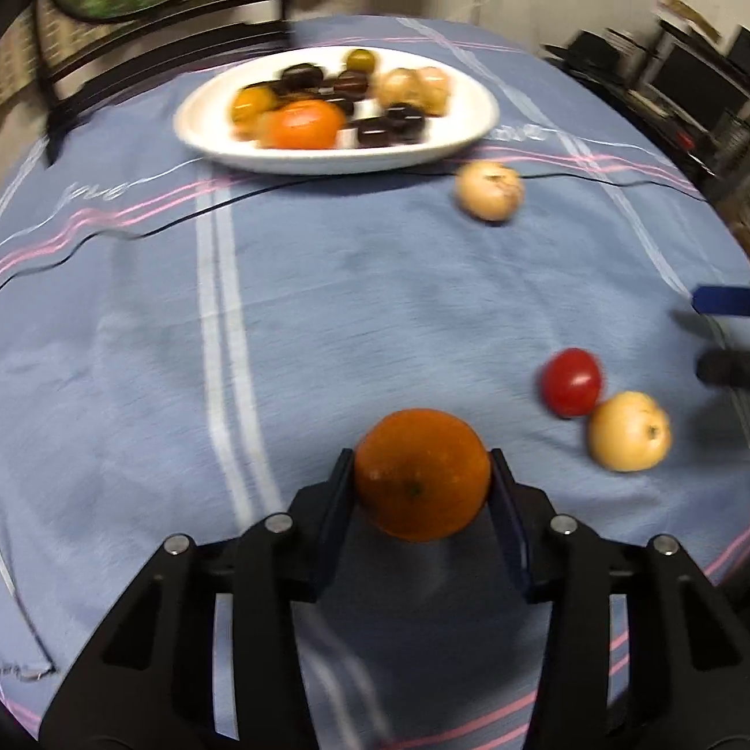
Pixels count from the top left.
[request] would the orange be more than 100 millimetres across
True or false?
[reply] False.
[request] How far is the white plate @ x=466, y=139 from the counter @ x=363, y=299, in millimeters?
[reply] 127 millimetres.
